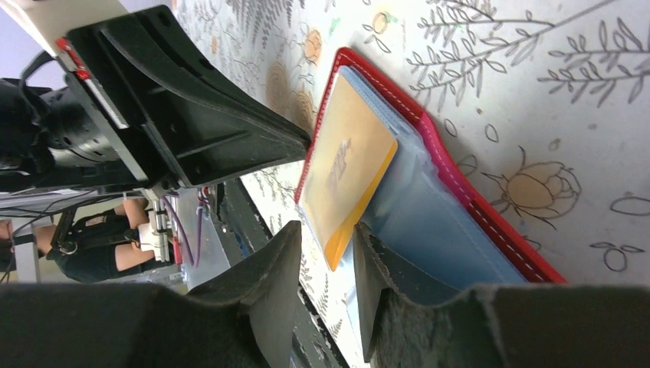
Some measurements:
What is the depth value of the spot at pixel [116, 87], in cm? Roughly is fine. I'd say 17 centimeters.
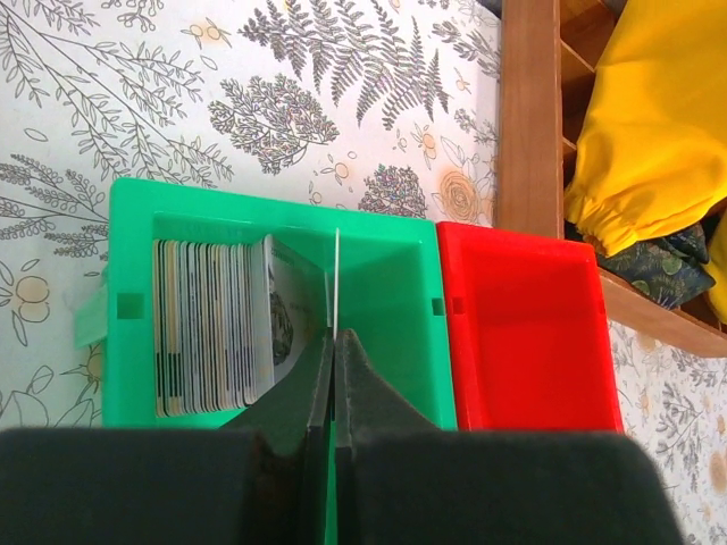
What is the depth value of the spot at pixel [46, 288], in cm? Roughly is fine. I'd say 18 centimeters.
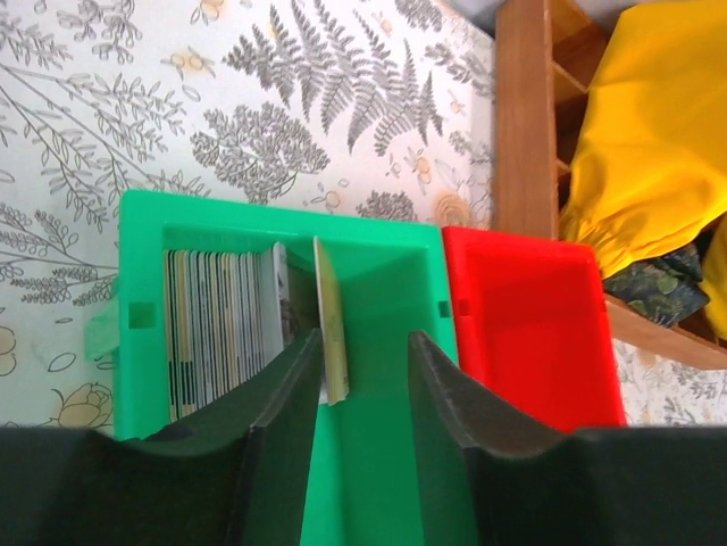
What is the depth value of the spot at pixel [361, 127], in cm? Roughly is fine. I'd say 30 centimeters.
